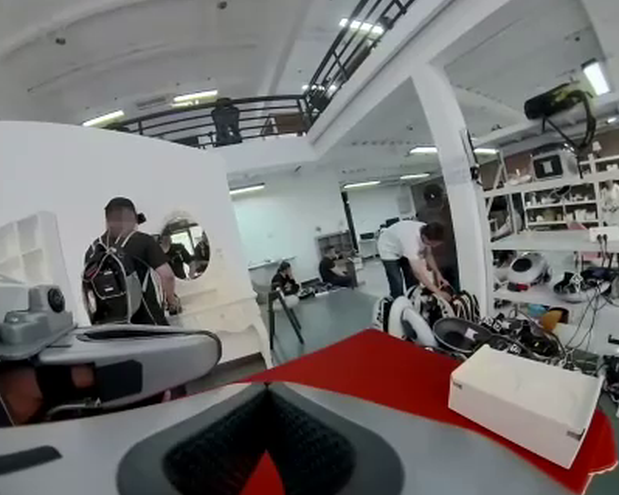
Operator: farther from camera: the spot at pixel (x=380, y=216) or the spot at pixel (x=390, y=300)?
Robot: spot at pixel (x=380, y=216)
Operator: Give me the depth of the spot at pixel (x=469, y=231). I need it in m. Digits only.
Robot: 1.89
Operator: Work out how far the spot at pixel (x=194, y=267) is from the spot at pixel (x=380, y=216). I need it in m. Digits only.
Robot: 5.51
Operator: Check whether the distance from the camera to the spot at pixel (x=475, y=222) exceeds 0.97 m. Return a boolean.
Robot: true
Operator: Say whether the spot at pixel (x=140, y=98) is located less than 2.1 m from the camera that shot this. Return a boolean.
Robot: false
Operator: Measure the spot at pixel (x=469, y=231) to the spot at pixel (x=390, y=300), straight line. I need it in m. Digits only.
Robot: 0.92
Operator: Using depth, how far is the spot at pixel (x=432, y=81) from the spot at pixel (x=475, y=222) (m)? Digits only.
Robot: 1.26
